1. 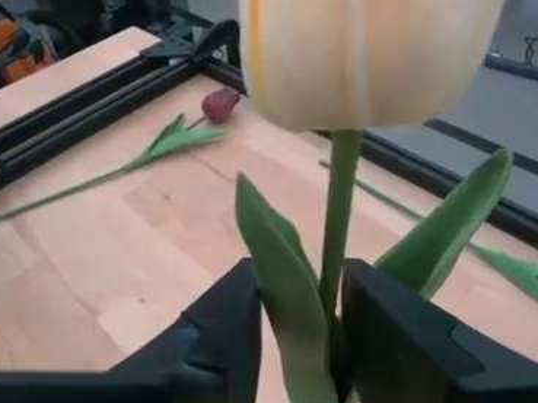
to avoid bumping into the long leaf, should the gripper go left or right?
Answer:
left
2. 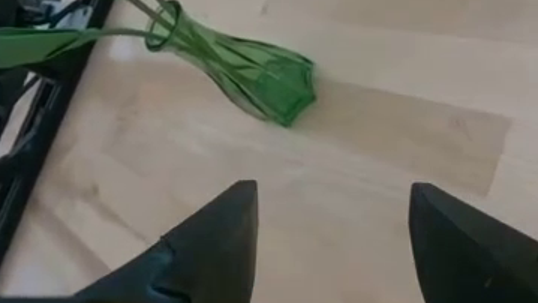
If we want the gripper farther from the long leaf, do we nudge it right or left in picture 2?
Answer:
right
